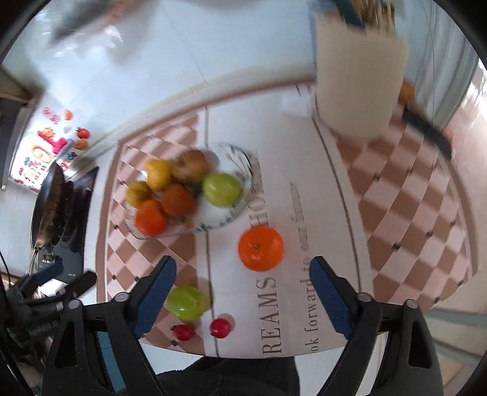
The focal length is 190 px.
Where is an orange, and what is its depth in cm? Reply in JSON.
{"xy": [261, 245], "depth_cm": 22.9}
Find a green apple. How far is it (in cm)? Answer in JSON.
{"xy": [222, 189], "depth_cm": 25.8}
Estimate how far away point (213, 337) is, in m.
0.244
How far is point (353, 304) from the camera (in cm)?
6.4
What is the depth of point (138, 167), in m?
0.416
